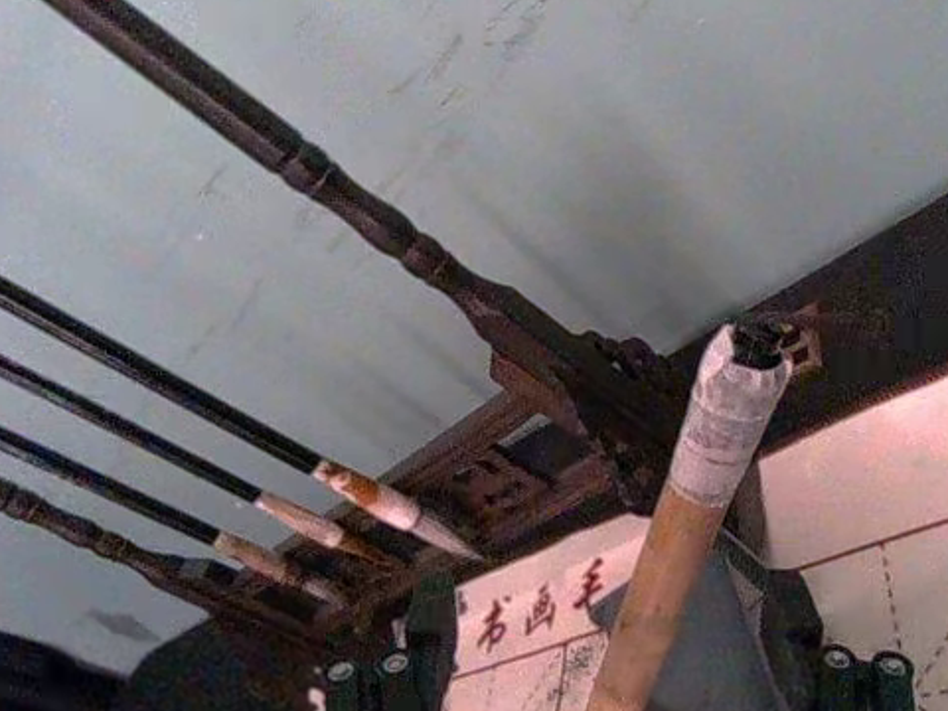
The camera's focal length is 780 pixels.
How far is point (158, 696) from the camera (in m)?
0.732
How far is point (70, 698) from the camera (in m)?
0.854
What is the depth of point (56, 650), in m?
0.861
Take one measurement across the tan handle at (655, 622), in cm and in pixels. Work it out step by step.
Real span: about 1.3 cm
Edges: (621, 609), (676, 631)
Span in the image = sqrt((676 - 621)^2 + (631 - 609)^2) = 59 px
